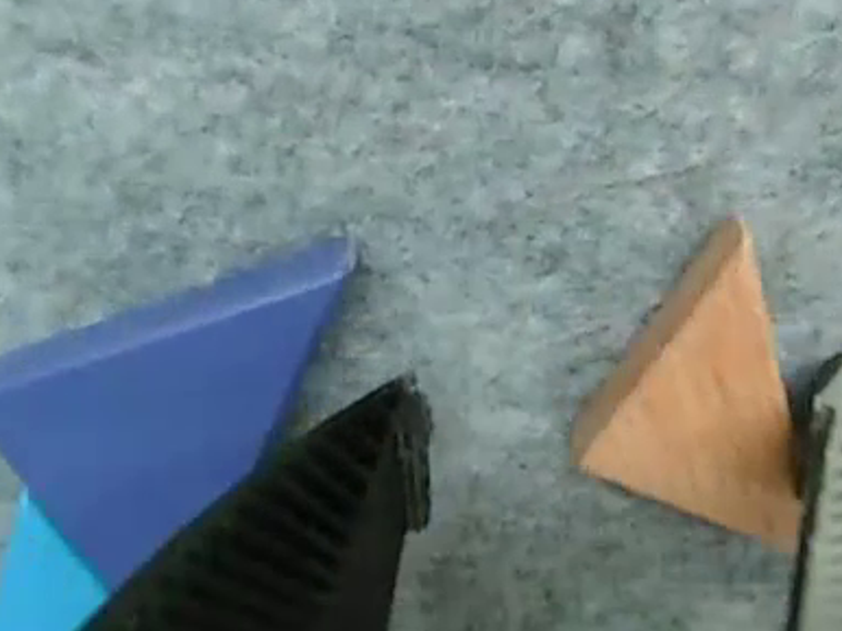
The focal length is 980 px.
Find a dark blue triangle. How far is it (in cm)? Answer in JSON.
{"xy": [129, 418], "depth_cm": 11.1}
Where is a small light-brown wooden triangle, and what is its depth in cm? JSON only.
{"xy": [688, 424], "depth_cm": 11.3}
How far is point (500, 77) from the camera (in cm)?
10.2
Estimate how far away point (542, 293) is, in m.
0.113
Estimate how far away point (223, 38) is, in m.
0.100
